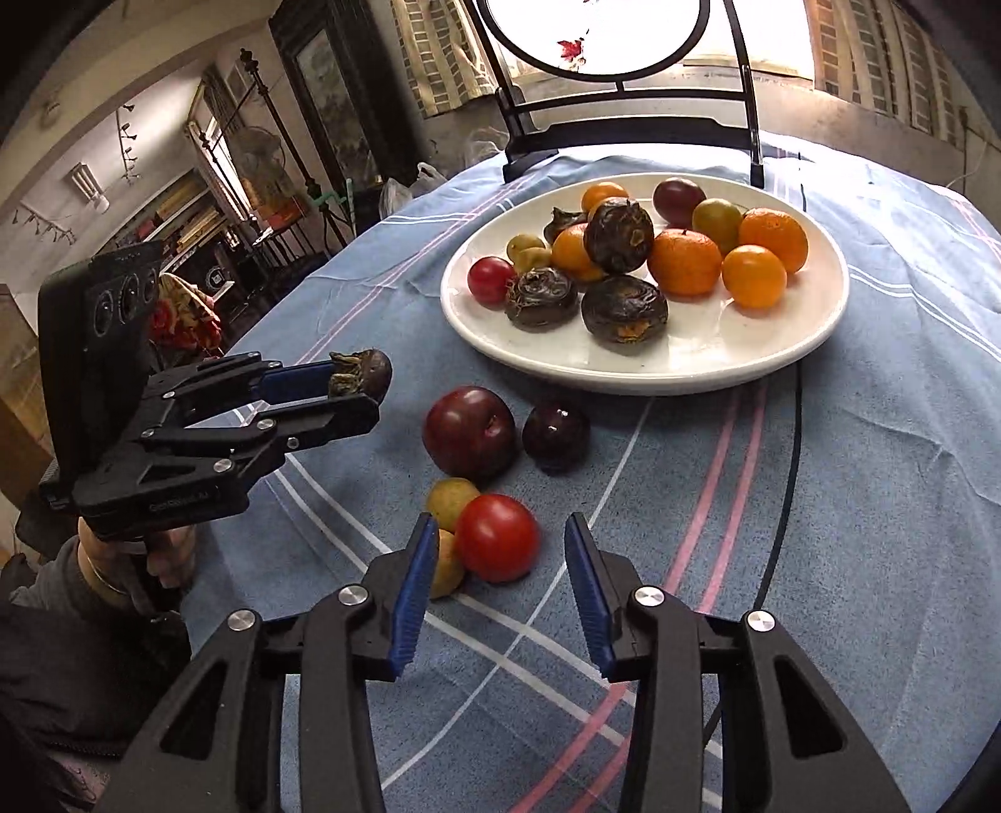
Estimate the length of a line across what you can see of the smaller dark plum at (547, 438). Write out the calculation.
Real size ~ 2.7 cm
Edge pixels: (522, 438), (589, 438)
Size in pixels = 589 - 522 = 67 px
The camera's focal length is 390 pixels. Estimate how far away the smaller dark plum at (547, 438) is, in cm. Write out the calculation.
Depth = focal length * real size / size in pixels = 390 * 2.7 / 67 = 15.7 cm
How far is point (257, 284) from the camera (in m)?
3.123
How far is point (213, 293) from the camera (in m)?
3.032
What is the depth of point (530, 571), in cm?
13.4
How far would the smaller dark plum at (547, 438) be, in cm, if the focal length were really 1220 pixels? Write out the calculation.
Depth = focal length * real size / size in pixels = 1220 * 2.7 / 67 = 49.2 cm
